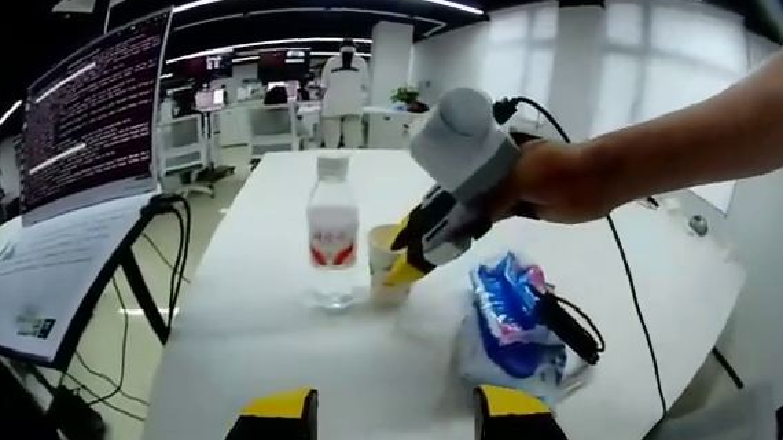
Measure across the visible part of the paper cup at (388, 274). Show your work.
Real size ≈ 9.9 cm
Edges: (387, 224), (390, 305)
Size in the image = √((390 - 387)² + (305 - 224)²) = 81 px
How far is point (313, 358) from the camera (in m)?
0.279
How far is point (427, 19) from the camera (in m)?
4.128
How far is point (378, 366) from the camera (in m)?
0.280
